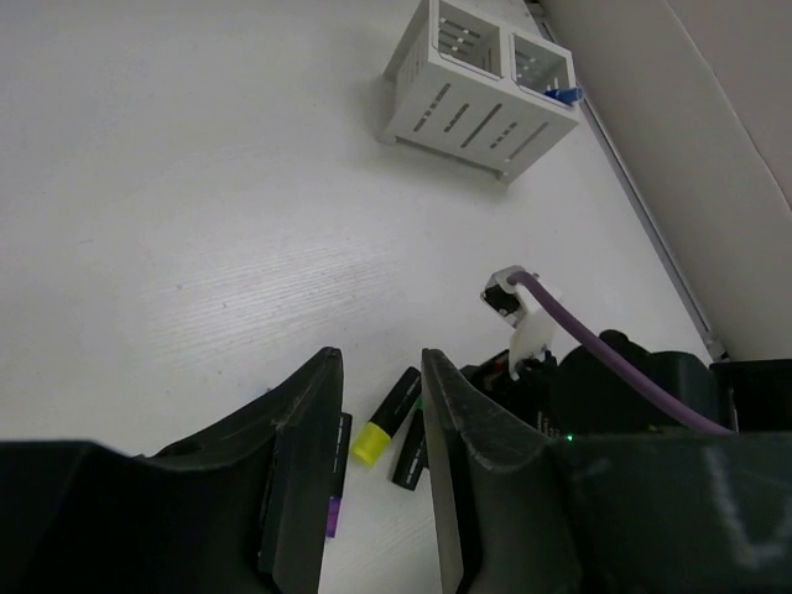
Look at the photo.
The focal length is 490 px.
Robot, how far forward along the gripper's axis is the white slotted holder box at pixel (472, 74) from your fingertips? 0.393 m
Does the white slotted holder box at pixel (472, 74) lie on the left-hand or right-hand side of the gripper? Right
